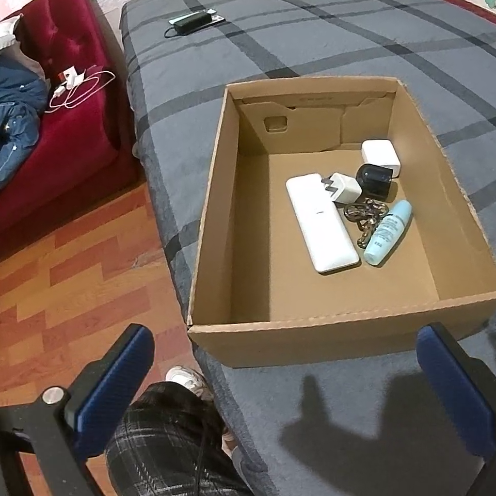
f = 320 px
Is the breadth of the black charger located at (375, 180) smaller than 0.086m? Yes
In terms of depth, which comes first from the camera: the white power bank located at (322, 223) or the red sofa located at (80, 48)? The white power bank is closer.
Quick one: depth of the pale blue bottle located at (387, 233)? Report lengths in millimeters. Depth: 317mm.
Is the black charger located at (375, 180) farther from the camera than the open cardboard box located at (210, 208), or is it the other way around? I'd go with the black charger.
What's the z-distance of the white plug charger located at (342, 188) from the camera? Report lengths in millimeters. The camera is 346mm from the white plug charger located at (342, 188).
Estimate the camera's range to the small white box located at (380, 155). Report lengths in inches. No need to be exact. It's roughly 15in from the lens.
